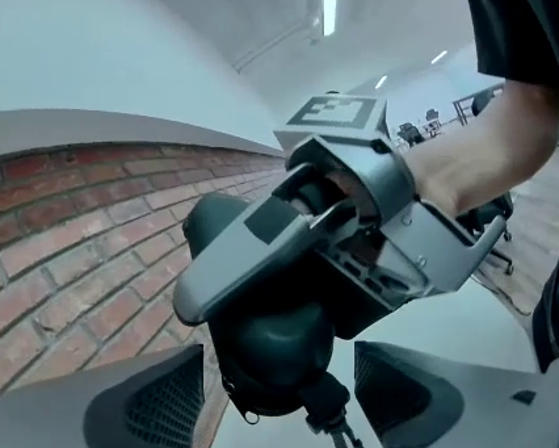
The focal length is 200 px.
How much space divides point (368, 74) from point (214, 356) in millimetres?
4988

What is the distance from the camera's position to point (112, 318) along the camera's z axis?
0.879 feet

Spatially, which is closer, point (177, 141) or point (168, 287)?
point (168, 287)

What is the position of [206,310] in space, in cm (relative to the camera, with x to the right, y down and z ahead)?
(-3.8, 4.4, 9.2)

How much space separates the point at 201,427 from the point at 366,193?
19.68 inches

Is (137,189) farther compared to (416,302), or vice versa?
(137,189)

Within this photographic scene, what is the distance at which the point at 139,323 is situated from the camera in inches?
12.08

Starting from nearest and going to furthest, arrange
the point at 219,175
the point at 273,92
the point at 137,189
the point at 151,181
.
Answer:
the point at 137,189, the point at 151,181, the point at 219,175, the point at 273,92

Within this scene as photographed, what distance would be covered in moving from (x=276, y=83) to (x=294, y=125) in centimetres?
467.3

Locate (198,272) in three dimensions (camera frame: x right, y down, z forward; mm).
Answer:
(-43, 25, 98)

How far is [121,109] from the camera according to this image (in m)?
0.339

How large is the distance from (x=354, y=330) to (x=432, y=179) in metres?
0.125

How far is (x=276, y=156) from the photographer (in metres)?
2.427

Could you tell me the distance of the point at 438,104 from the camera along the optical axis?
3.350 metres

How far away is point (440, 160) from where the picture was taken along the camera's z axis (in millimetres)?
114

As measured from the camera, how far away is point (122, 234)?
37.4 cm

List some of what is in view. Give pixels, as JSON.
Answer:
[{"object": "small metal clip", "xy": [341, 430]}]

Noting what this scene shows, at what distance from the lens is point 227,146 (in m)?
1.028
